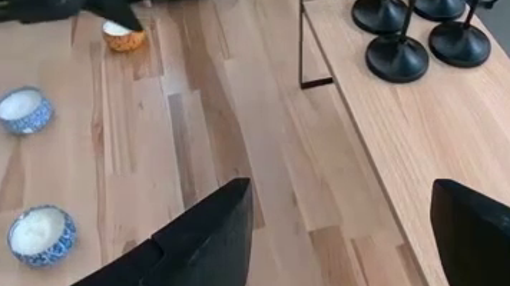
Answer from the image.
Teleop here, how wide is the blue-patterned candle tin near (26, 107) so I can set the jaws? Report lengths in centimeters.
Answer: 6.0 centimeters, roughly.
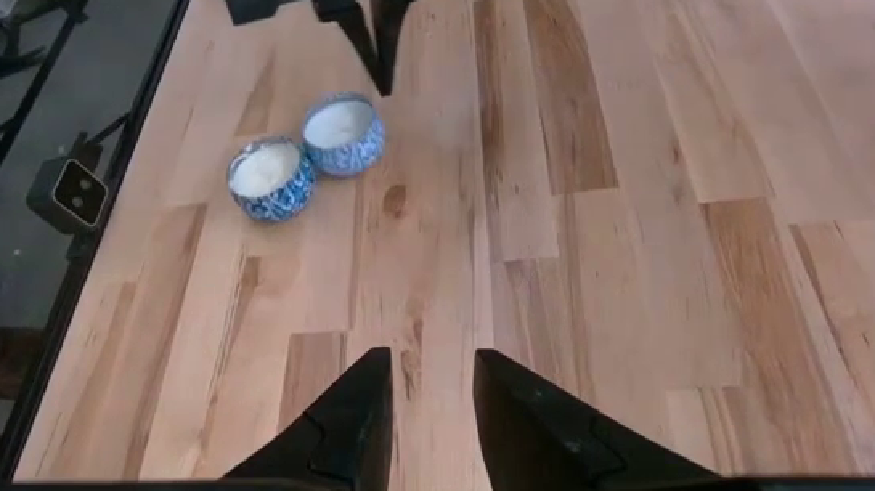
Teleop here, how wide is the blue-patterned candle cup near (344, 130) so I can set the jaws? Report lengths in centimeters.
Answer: 5.8 centimeters, roughly.
